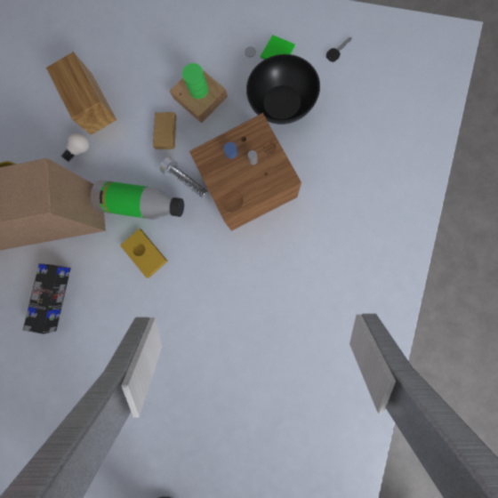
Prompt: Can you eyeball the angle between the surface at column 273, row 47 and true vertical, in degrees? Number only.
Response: 90

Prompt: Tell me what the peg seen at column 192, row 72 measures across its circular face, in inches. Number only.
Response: 1.3

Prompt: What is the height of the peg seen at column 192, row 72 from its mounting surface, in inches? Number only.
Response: 1.6

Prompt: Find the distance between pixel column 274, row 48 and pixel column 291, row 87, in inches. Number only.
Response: 3.3

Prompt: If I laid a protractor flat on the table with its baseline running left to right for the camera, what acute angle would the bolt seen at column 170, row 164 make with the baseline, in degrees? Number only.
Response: 39

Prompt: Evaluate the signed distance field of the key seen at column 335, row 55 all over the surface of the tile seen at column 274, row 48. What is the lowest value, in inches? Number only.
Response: 2.2

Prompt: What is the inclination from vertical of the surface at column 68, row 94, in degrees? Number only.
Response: 90

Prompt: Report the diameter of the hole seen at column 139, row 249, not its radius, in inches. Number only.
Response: 0.8

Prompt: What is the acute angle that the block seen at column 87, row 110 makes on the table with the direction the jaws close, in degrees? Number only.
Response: 61

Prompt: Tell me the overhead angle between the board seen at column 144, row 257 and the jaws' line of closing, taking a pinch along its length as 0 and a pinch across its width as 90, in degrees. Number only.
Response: 49

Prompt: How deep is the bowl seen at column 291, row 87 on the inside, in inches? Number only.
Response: 1.4

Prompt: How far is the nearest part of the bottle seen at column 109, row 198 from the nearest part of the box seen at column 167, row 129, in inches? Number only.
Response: 3.0

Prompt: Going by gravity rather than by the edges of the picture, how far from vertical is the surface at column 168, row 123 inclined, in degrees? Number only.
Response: 88

